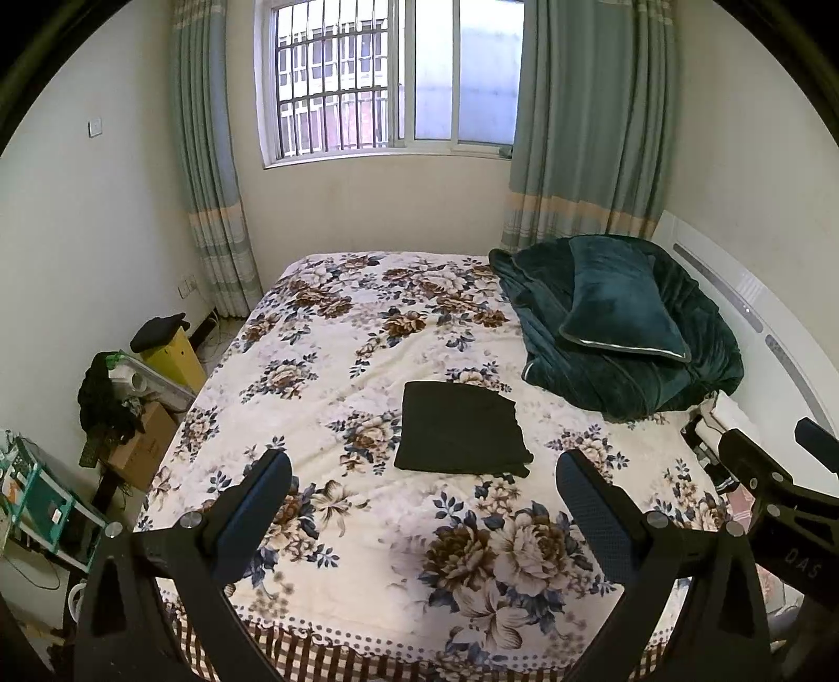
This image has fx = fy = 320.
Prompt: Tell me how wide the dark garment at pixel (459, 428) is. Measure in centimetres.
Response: 28.9

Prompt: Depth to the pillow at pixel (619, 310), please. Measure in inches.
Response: 35.1

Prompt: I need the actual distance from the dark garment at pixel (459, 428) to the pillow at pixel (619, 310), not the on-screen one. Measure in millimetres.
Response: 646

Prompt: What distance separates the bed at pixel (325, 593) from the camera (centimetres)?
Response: 47.1

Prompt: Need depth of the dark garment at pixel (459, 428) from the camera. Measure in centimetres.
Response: 74.5

